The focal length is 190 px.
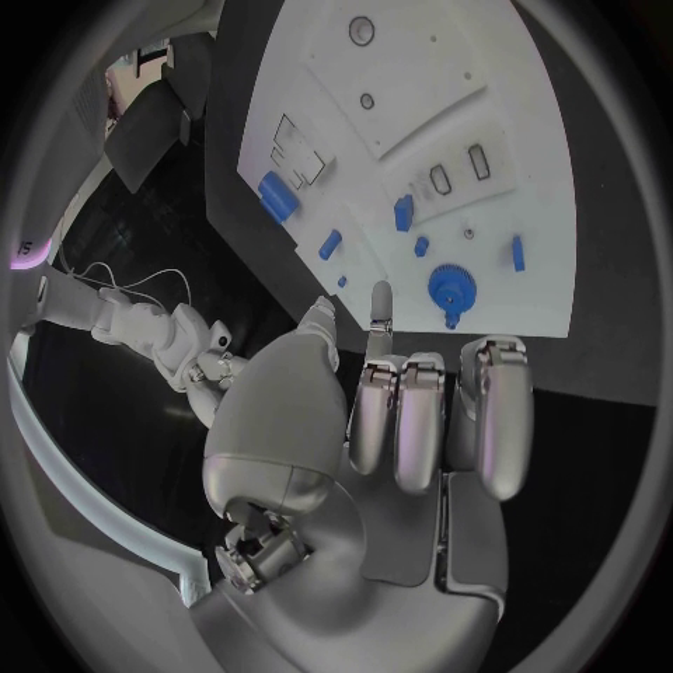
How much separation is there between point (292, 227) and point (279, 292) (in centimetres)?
27.7

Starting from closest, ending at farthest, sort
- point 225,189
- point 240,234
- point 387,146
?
point 387,146 → point 225,189 → point 240,234

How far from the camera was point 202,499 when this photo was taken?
92.5cm

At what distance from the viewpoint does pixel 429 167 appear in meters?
0.12

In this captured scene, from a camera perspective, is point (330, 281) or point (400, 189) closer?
point (400, 189)

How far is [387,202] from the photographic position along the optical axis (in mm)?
181

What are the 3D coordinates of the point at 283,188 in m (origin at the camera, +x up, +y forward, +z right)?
(0.166, 0.225, -0.076)

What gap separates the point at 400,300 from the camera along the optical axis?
0.929ft

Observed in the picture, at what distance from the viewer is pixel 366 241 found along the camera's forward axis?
0.23 meters

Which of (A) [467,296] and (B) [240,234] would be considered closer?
(A) [467,296]

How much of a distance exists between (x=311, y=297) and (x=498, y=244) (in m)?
0.39

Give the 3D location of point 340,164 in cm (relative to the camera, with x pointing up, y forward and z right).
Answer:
(15.3, 17.5, 0.2)

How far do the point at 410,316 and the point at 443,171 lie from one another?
0.20m

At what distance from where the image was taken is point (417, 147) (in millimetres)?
123

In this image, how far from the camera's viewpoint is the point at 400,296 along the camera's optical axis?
0.905 ft

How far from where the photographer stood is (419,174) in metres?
0.13

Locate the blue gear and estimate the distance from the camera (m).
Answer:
[449, 290], 0.190 m

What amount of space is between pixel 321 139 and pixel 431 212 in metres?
0.13
